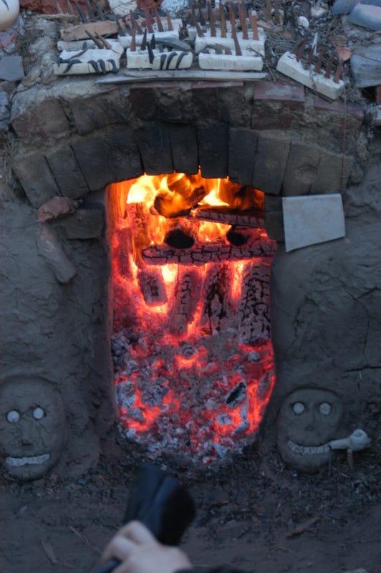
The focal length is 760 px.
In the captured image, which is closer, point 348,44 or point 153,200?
point 348,44

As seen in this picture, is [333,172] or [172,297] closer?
[333,172]

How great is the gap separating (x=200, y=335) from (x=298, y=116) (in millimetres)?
1736

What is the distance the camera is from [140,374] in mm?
4836

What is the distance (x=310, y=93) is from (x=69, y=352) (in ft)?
6.29

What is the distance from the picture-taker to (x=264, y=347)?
4.85 metres

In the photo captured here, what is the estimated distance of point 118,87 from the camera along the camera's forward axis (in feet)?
12.5

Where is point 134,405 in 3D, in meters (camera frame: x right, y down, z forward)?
(-0.35, 0.74, 4.73)

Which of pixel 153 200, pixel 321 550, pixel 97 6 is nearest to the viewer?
pixel 321 550

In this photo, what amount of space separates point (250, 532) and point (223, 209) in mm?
2233

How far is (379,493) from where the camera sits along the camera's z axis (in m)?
4.04

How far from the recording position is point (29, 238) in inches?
161

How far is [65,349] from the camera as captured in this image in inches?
168

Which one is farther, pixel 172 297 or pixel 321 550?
pixel 172 297

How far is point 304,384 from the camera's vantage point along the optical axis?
4.22 meters

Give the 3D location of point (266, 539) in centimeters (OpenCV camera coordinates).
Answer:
(39, 130, 390)

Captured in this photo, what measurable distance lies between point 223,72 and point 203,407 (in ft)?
6.59

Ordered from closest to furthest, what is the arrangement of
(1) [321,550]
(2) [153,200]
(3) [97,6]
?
(1) [321,550], (3) [97,6], (2) [153,200]

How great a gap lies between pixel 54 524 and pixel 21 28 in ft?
9.07

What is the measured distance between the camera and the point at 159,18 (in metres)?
4.05

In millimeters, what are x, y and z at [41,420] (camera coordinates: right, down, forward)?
(-824, 741, 4207)

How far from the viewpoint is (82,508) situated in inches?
163

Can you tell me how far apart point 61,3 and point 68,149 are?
1.20m
